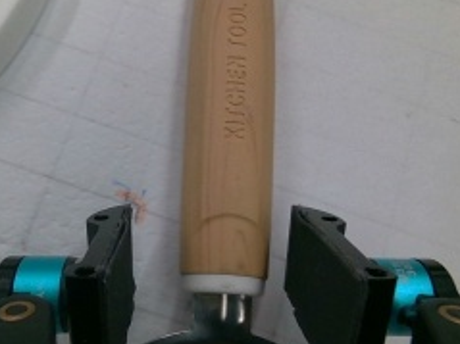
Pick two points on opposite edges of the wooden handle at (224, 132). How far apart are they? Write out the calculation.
Real size ~ 2.1 cm
Endpoints: (187, 131), (272, 134)
Apparent size = sqrt((272 - 187)**2 + (134 - 131)**2) = 85 px
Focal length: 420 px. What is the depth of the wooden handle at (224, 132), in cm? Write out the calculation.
Distance from the camera = focal length * real size / apparent size = 420 * 2.1 / 85 = 10.4 cm
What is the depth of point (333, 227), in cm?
8.4
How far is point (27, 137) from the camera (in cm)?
11.7
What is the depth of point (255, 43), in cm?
10.8
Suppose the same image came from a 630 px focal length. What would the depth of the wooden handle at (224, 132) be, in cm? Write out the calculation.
Distance from the camera = focal length * real size / apparent size = 630 * 2.1 / 85 = 15.6 cm
